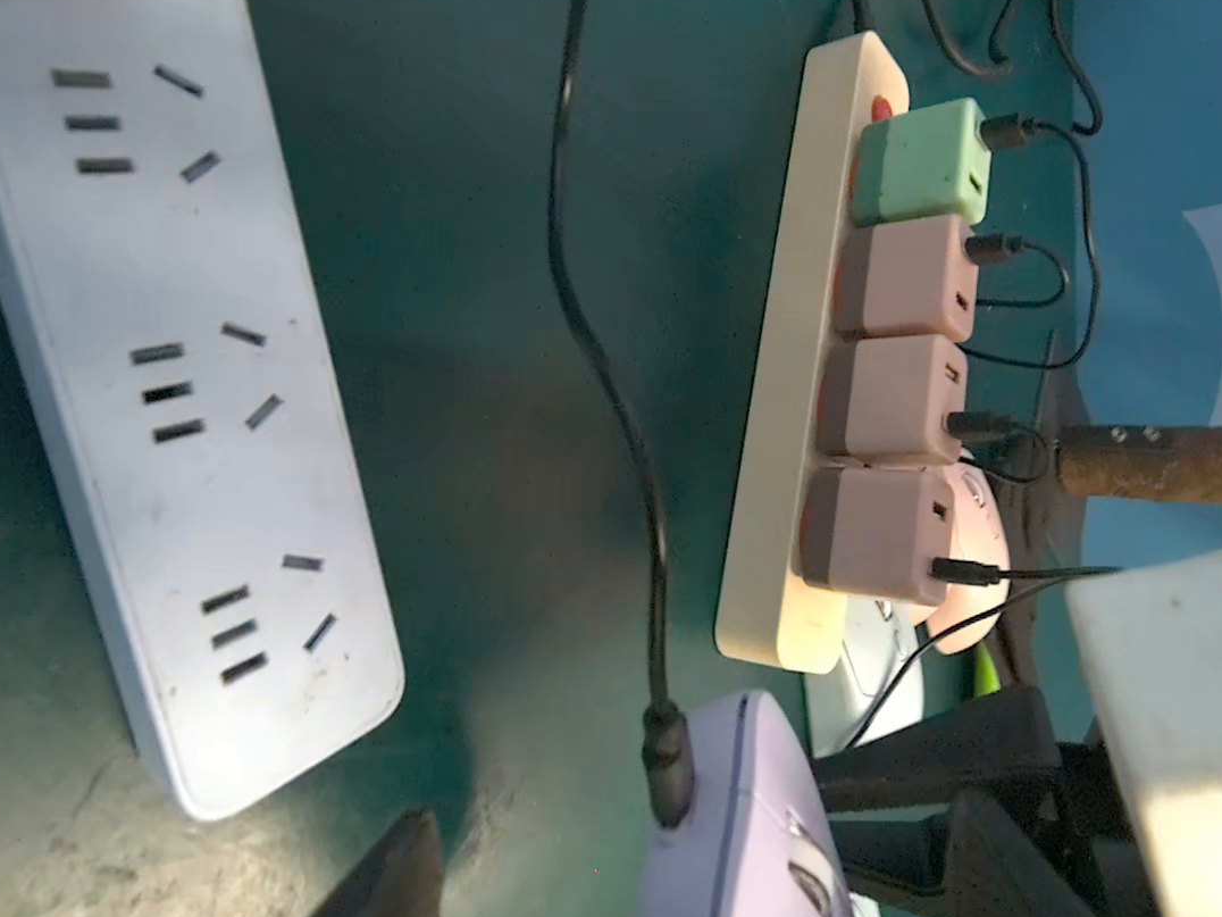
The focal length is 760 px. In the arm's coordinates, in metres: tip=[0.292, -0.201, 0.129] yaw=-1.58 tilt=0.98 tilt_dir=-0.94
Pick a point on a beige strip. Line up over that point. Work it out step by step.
Beige strip: at (781, 371)
Where the gripper would land: (353, 671)
Offset right in the image: about 0.169 m
Offset up in the image: about 0.064 m
Image right, in the arm's axes = (cos(yaw), sin(yaw)) = (cos(-1.58), sin(-1.58)) = (-0.009, -1.000)
Image up, in the arm's axes = (-sin(yaw), cos(yaw)) = (1.000, -0.009)
Move = offset right * image right + offset up * image up = 0.169 * (-0.009, -1.000) + 0.064 * (1.000, -0.009) = (0.062, -0.170) m
Target = tip + move = (0.292, -0.201) + (0.062, -0.170) = (0.354, -0.371) m
Length of the move = sqrt(0.062^2 + (-0.170)^2) = 0.181 m
Lined up before moving (within 0.02 m)? 0.181 >= 0.02, so no
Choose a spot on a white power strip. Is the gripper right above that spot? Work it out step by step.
White power strip: at (148, 348)
Where the gripper would land: (353, 671)
Offset right in the image: about -0.037 m
Offset up in the image: about 0.058 m
Image right, in the arm's axes = (cos(yaw), sin(yaw)) = (cos(-1.58), sin(-1.58)) = (-0.009, -1.000)
Image up, in the arm's axes = (-sin(yaw), cos(yaw)) = (1.000, -0.009)
Move = offset right * image right + offset up * image up = -0.037 * (-0.009, -1.000) + 0.058 * (1.000, -0.009) = (0.058, 0.036) m
Target = tip + move = (0.292, -0.201) + (0.058, 0.036) = (0.350, -0.165) m
Length of the move = sqrt(0.058^2 + 0.036^2) = 0.068 m
Lined up (within 0.02 m)? 0.068 >= 0.02, so no
